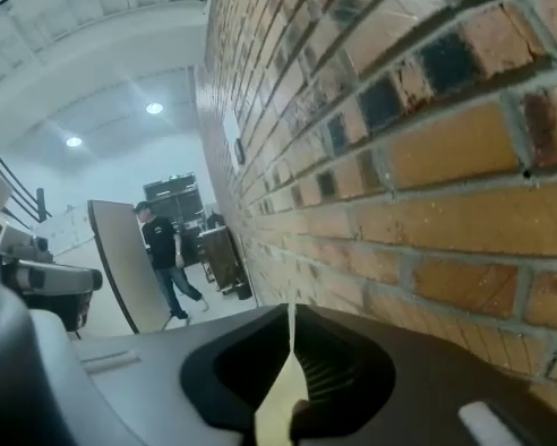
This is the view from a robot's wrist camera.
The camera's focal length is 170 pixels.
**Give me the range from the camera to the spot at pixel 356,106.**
The camera is 16cm from the spot at pixel 356,106.

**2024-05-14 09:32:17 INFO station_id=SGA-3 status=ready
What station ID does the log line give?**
SGA-3

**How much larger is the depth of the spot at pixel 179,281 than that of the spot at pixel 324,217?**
The spot at pixel 179,281 is 210cm farther back.

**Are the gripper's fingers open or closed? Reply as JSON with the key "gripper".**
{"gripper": "closed"}

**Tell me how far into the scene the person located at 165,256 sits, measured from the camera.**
That's 229cm.

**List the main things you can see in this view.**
brick wall, person, ceiling lights, partition panel, dark gripper

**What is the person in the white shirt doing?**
The person's shirt is black, not white, and they appear to be walking.

